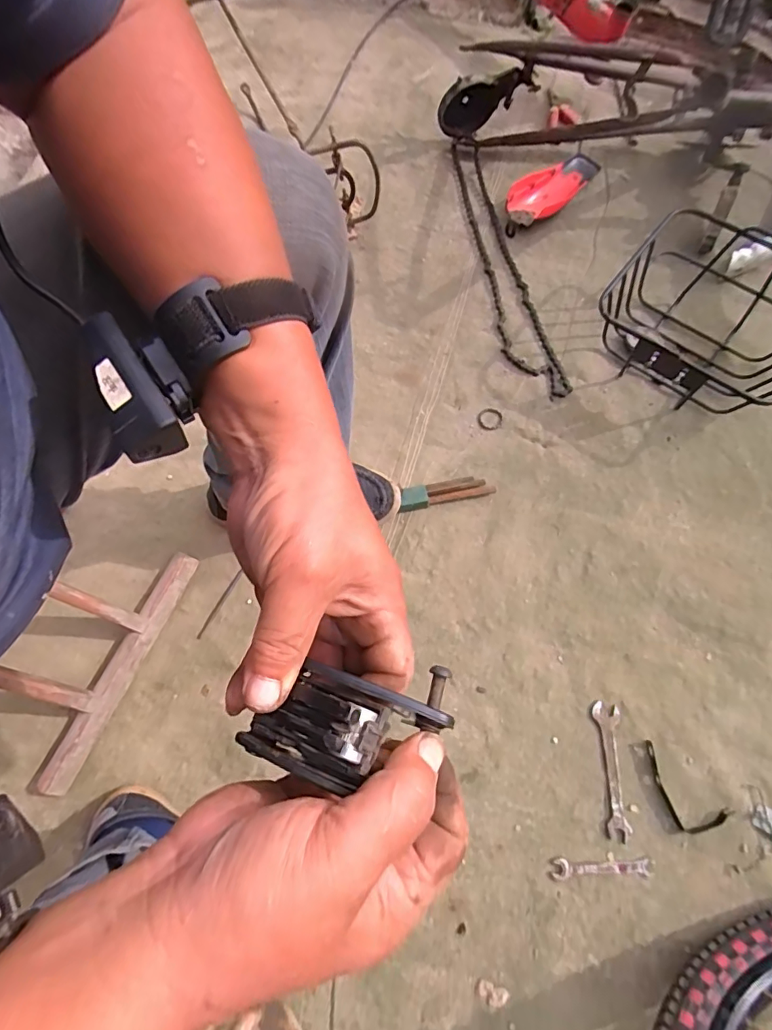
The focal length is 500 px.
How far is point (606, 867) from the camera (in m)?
0.57
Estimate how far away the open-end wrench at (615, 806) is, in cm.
60.8
